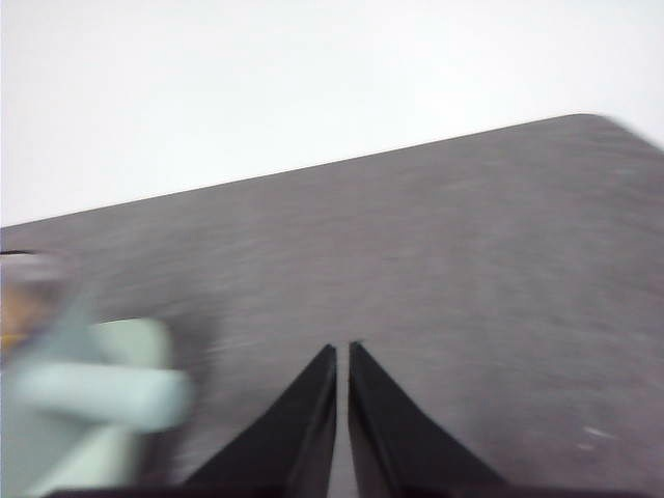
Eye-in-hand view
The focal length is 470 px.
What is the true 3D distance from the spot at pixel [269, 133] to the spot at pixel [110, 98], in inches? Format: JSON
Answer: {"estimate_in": 8.8}
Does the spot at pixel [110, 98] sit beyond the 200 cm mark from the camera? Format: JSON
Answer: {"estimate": false}
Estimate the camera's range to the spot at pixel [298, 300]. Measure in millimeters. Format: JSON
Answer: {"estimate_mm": 467}
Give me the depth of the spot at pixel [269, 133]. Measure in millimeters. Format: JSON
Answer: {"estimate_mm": 708}
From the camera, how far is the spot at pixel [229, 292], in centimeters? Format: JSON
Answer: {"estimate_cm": 49.8}
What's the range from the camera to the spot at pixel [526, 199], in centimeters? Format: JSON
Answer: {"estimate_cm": 55.3}
